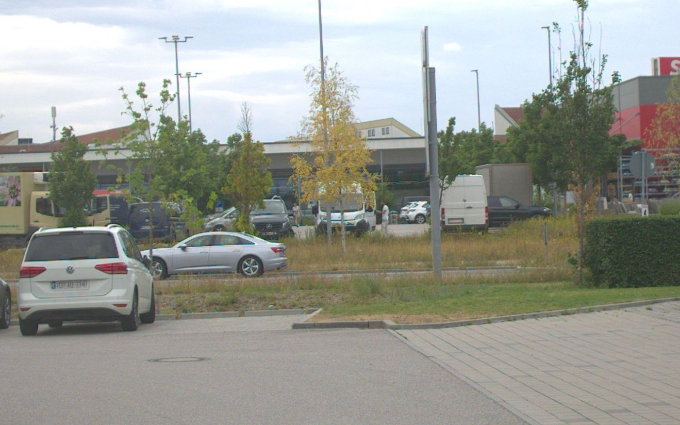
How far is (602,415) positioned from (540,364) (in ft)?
15.3

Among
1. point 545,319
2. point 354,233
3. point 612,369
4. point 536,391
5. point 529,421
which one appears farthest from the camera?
point 354,233

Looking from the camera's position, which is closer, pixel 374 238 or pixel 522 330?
pixel 522 330

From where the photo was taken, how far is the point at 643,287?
3295cm

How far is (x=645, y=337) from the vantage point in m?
21.6

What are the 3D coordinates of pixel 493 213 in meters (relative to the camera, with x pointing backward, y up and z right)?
(-71.18, -0.03, 6.20)

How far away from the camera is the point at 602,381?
53.2 ft

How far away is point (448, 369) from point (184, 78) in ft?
59.5

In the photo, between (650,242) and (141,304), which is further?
(650,242)

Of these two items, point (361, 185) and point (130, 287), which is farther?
point (361, 185)

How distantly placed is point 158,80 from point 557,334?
15.0 m

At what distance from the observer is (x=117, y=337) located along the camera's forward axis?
78.8ft

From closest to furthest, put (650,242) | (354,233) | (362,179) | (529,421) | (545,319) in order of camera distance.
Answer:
1. (529,421)
2. (545,319)
3. (650,242)
4. (362,179)
5. (354,233)

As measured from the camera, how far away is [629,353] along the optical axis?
19.3m

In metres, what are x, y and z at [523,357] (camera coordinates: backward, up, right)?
(-19.00, -1.55, 1.98)

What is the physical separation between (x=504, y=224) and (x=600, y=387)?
5488 centimetres

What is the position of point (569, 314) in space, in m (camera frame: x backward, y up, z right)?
(-26.32, -1.51, 3.43)

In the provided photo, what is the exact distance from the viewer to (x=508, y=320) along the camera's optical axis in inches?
989

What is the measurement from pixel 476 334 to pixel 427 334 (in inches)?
38.5

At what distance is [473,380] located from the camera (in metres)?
16.5

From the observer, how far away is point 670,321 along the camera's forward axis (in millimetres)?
24225

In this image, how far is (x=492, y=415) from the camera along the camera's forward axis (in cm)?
1359

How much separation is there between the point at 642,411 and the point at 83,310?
14.3 metres
